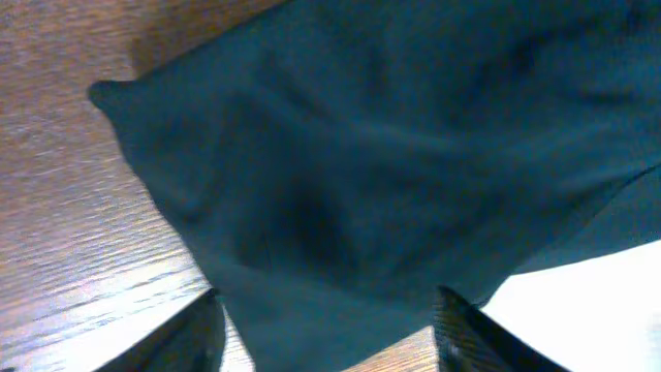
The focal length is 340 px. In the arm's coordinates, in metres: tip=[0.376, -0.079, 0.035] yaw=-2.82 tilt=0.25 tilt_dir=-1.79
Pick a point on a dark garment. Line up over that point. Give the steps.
Dark garment: at (386, 149)
Spot straight below the gripper: (315, 246)
Error right in the picture: about 0.028 m
Error up in the picture: about 0.038 m
Picture right, in the arm's axes = (cos(yaw), sin(yaw)) = (cos(-2.82), sin(-2.82)) = (-0.949, -0.316)
Picture up, in the arm's axes = (-sin(yaw), cos(yaw)) = (0.316, -0.949)
Move = error right * picture right + error up * picture up = 0.028 * (-0.949, -0.316) + 0.038 * (0.316, -0.949) = (-0.015, -0.045) m
Goal = tip + move = (0.376, -0.079) + (-0.015, -0.045) = (0.361, -0.124) m
Length of the move = sqrt((-0.015)^2 + (-0.045)^2) = 0.047 m
Lined up before moving (within 0.02 m)? 0.047 >= 0.02, so no
